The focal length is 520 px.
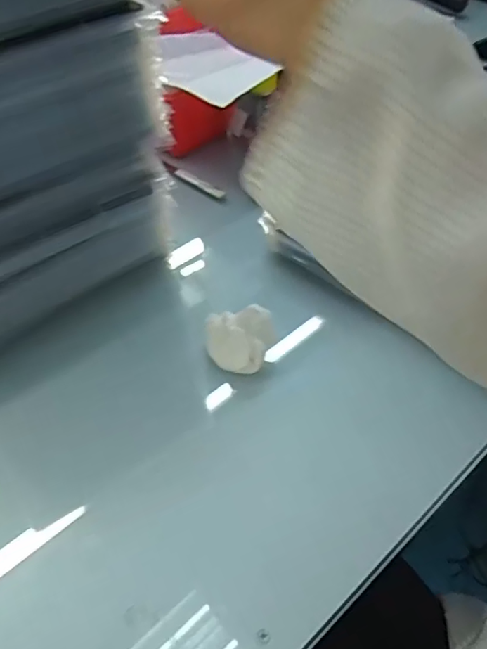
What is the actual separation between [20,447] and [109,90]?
346mm

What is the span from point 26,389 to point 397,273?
1.224 ft

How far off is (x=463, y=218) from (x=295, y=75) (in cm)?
10.5

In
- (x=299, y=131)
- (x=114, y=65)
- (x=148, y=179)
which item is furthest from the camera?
(x=148, y=179)

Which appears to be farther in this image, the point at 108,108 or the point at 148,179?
the point at 148,179

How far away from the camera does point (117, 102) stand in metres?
0.415

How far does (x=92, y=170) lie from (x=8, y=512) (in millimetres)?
353

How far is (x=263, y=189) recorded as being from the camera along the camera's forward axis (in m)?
0.293

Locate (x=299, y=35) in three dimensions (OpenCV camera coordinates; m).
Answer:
(0.026, -0.131, 0.242)

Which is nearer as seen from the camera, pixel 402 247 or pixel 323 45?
pixel 323 45

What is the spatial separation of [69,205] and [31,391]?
0.613ft

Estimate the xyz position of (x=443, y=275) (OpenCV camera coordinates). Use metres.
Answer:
(0.105, -0.025, 0.275)

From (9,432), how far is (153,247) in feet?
0.756

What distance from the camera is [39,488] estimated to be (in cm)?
54.2

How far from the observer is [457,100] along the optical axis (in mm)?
239

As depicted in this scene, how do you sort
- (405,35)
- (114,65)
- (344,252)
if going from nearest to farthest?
(405,35)
(344,252)
(114,65)

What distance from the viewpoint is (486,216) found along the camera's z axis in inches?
9.84

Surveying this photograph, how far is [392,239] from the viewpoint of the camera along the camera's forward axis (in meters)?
0.274

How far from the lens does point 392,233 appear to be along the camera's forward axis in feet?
0.893

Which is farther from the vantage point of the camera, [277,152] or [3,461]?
[3,461]

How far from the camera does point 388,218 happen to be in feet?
0.875

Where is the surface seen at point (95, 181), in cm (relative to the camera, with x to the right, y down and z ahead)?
(-12.4, -11.9, 43.9)

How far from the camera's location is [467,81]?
24.1cm
